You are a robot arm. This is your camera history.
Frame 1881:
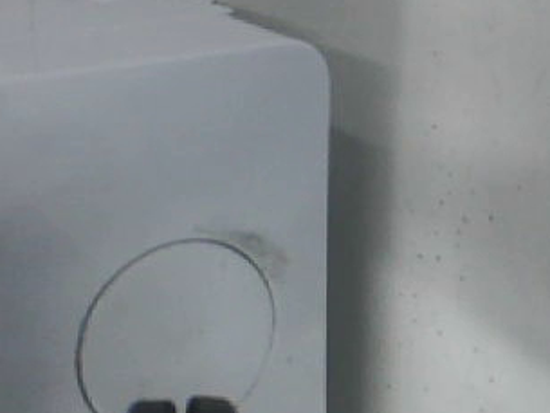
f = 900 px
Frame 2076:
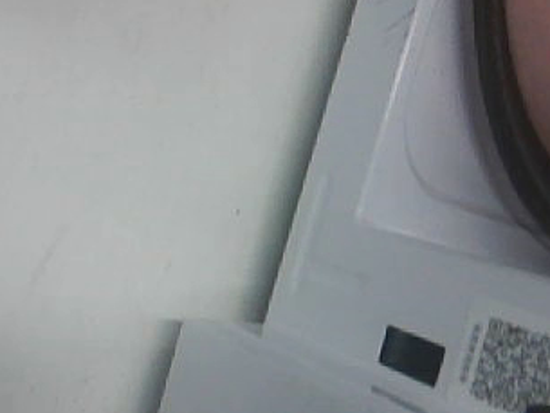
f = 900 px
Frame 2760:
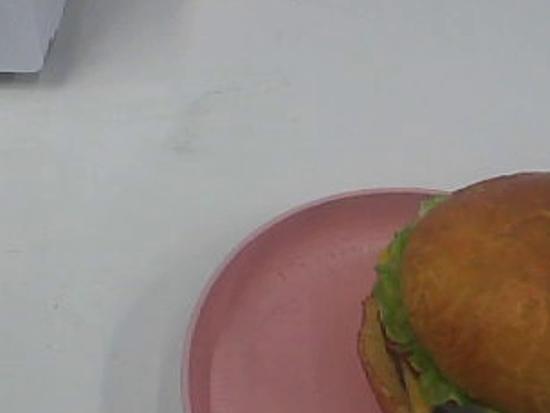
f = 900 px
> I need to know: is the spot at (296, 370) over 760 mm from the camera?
no
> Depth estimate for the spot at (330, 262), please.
about 445 mm
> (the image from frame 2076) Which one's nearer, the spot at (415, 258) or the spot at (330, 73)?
the spot at (415, 258)
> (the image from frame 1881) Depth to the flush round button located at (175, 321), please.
about 144 mm
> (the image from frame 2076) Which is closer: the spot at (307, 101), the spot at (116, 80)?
the spot at (116, 80)
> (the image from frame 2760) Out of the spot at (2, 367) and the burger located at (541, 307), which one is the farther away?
the spot at (2, 367)
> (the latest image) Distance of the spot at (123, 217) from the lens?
about 466 mm
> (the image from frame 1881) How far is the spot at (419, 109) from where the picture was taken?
about 157 mm
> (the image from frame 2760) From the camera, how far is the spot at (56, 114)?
about 516 mm
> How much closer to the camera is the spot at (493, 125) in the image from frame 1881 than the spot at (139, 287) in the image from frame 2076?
161 mm
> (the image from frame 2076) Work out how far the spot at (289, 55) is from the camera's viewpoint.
about 324 mm
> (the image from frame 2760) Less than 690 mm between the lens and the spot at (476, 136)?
yes
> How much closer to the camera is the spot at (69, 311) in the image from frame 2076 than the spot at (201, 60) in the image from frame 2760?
268 mm
